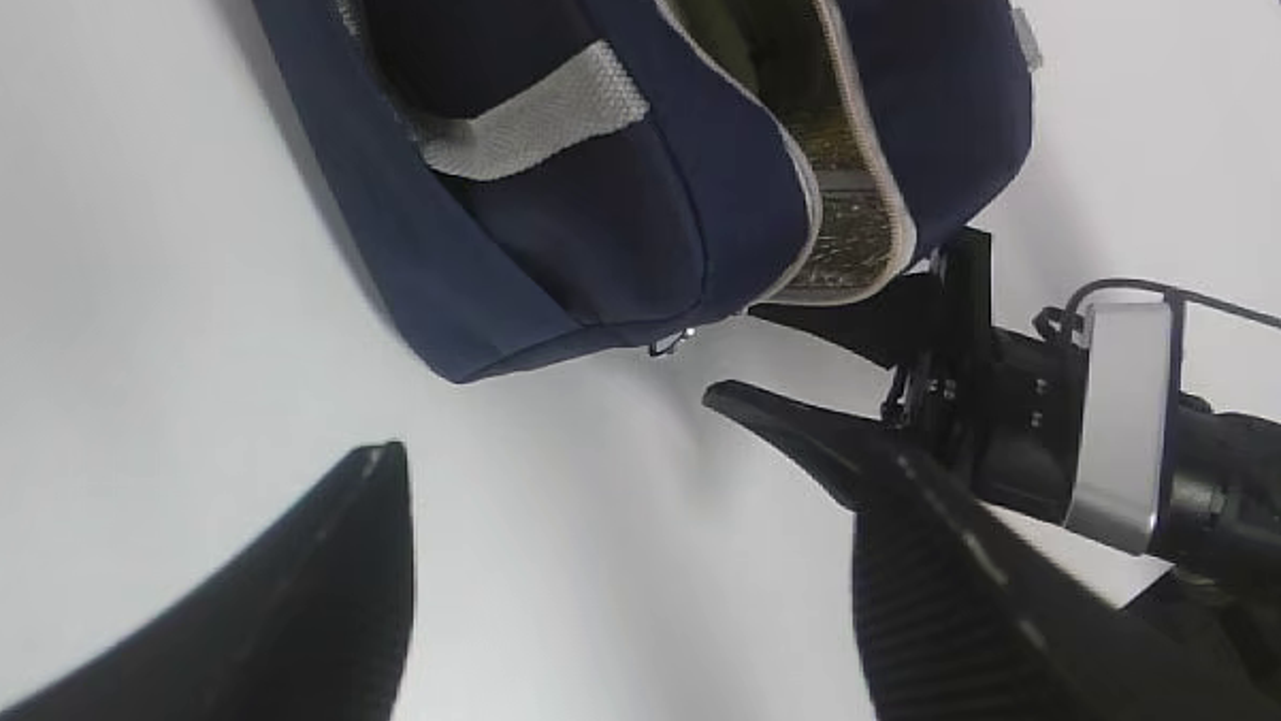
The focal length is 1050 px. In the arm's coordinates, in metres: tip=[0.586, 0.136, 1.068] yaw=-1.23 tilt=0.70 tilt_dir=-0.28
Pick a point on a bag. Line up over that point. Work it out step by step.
Bag: pixel (649, 47)
Going straight down, the gripper lands at: (245, 466)
Offset right in the image ≈ 0.057 m
Offset up in the image ≈ 0.104 m
Image right, in the arm's axes = (cos(yaw), sin(yaw)) = (cos(-1.23), sin(-1.23)) = (0.334, -0.942)
Image up, in the arm's axes = (-sin(yaw), cos(yaw)) = (0.942, 0.334)
Move = offset right * image right + offset up * image up = 0.057 * (0.334, -0.942) + 0.104 * (0.942, 0.334) = (0.117, -0.019) m
New position = tip + move = (0.586, 0.136) + (0.117, -0.019) = (0.703, 0.117) m
Length of the move = sqrt(0.117^2 + (-0.019)^2) = 0.119 m
Lined up already (within 0.02 m)? 0.119 >= 0.02, so no
